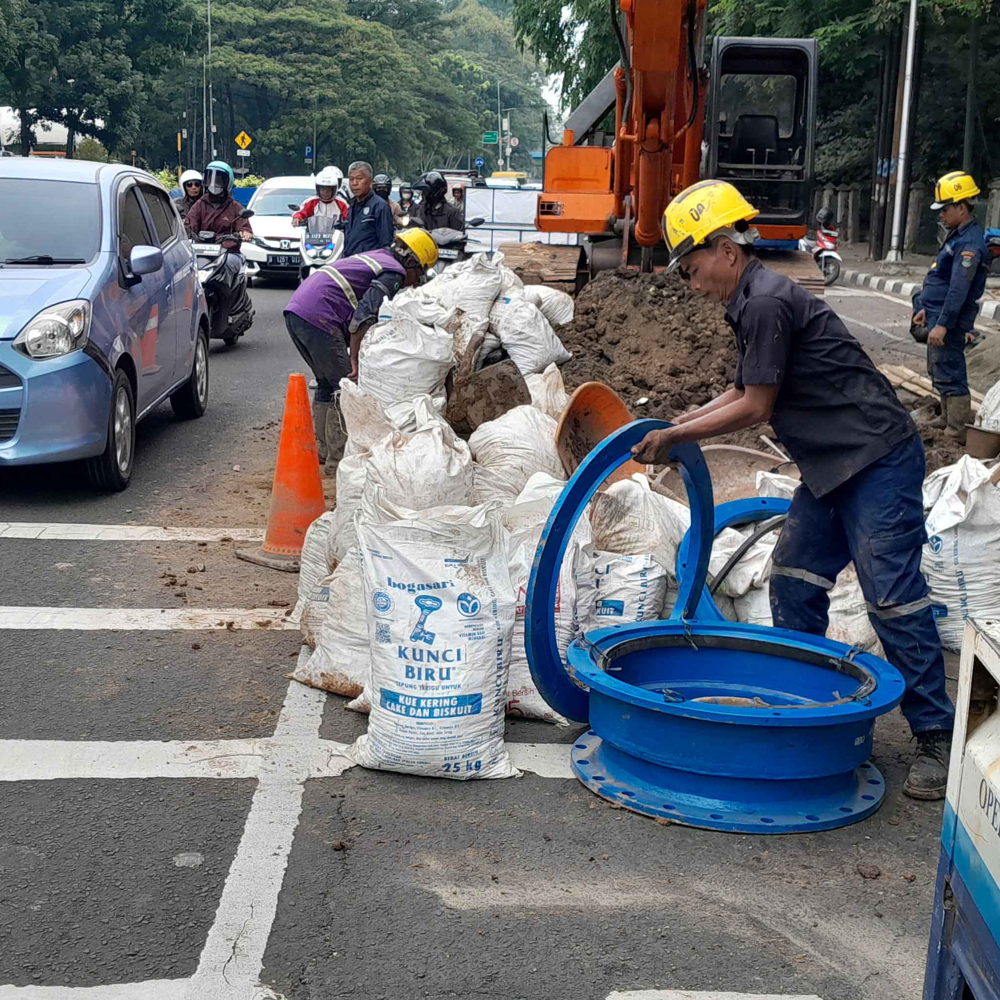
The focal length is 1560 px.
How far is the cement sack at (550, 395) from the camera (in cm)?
832.8
